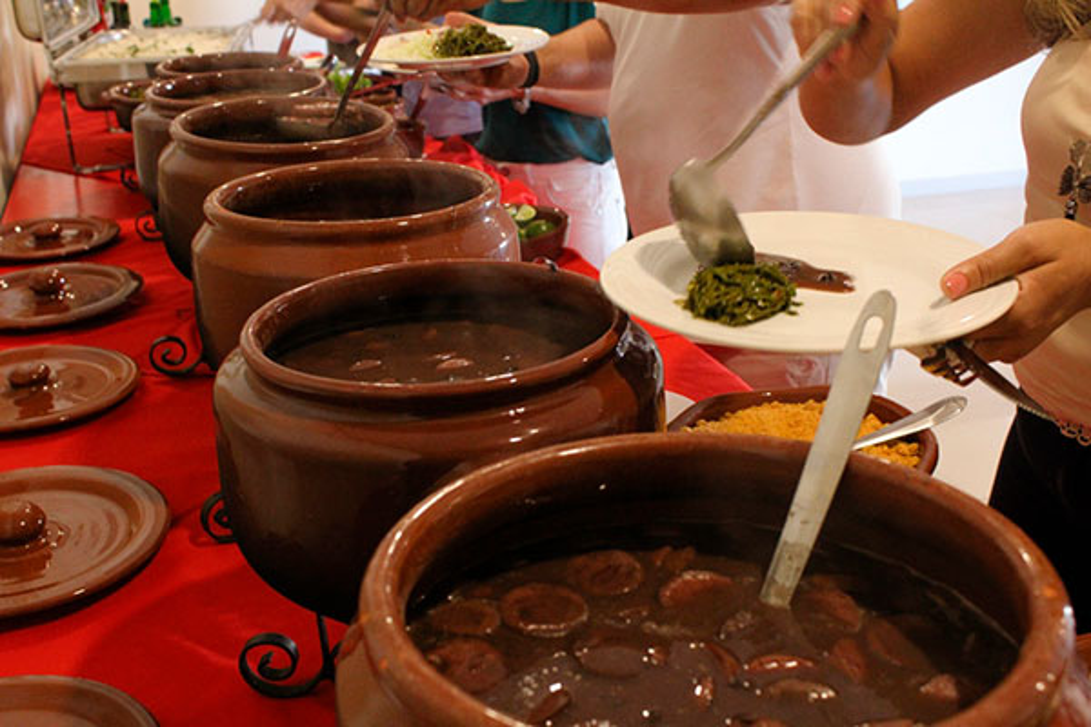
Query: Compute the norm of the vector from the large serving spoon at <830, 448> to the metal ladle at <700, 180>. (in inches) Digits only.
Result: 19.1
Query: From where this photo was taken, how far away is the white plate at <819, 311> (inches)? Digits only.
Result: 48.6
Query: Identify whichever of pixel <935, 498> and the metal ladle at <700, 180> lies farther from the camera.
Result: metal ladle at <700, 180>
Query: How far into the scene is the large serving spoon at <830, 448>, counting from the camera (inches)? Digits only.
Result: 33.7
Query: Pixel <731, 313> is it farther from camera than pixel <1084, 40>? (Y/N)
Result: N.
